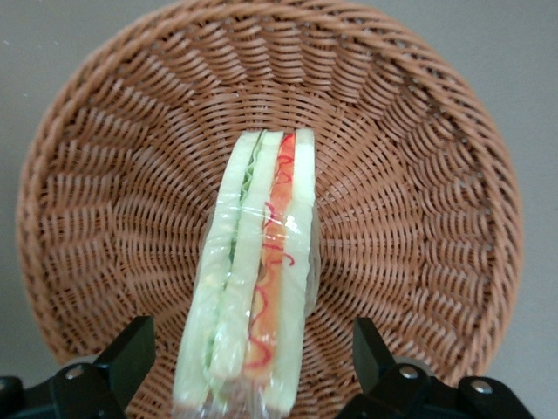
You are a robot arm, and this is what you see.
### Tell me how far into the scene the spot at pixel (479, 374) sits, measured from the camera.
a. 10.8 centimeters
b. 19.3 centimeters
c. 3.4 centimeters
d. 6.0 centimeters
b

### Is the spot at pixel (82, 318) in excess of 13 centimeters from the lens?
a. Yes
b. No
a

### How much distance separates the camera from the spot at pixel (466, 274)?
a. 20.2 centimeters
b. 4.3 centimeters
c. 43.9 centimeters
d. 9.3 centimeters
a

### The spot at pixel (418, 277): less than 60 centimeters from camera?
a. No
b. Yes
b

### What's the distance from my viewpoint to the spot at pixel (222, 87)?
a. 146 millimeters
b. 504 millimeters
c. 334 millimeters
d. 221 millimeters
d

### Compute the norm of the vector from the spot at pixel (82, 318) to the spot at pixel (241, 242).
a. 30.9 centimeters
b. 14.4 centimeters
b

